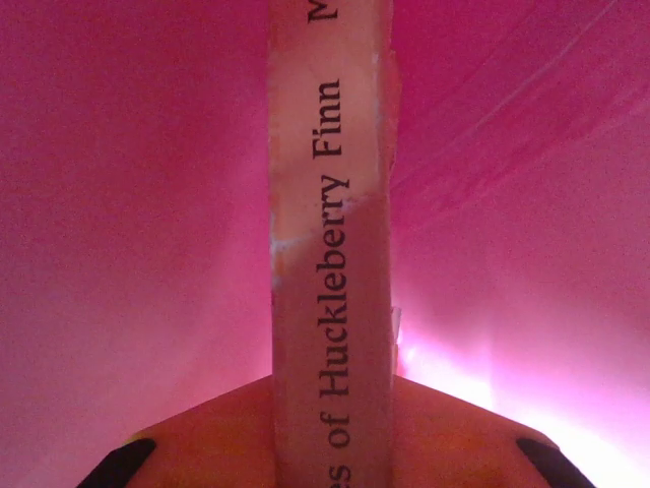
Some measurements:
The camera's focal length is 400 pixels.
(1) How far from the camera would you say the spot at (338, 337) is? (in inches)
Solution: 2.2 inches
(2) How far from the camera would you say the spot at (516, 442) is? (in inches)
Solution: 2.4 inches
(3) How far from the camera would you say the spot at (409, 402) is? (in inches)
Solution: 2.9 inches
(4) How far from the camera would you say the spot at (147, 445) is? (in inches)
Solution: 2.4 inches
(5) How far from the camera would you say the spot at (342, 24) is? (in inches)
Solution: 2.2 inches
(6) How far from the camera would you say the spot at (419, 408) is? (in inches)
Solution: 2.9 inches
